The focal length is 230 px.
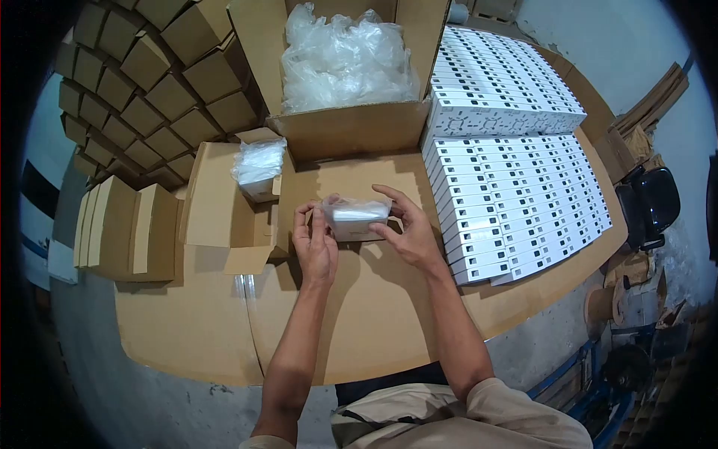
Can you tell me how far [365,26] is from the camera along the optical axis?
36.9cm

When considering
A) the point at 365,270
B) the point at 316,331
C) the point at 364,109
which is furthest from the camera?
the point at 365,270

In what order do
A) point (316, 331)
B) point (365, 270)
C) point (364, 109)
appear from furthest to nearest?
point (365, 270)
point (364, 109)
point (316, 331)

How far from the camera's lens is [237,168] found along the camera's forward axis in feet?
1.160

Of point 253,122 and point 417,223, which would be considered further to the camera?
point 253,122

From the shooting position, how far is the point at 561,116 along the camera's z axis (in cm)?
40.9

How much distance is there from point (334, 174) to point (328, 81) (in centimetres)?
19.4

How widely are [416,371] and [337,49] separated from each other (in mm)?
650

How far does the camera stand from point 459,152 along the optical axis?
41.9 centimetres

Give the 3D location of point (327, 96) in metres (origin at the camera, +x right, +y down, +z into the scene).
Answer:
(-0.088, -0.212, 0.392)

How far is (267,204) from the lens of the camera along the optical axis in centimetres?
42.5

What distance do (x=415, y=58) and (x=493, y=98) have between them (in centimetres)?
17.8

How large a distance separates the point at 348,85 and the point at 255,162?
0.212 m

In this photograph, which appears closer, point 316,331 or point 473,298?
point 316,331

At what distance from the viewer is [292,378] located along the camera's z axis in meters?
0.275

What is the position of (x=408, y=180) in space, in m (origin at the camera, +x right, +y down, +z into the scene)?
(0.072, -0.061, 0.480)

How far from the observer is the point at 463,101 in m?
0.361

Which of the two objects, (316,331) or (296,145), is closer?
(316,331)

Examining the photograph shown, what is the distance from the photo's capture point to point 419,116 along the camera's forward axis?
41.7 centimetres

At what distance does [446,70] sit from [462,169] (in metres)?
0.212

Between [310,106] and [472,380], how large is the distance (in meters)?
0.561

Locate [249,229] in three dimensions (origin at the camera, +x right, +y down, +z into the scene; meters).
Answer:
(-0.243, 0.038, 0.400)

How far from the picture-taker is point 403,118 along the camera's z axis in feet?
1.348
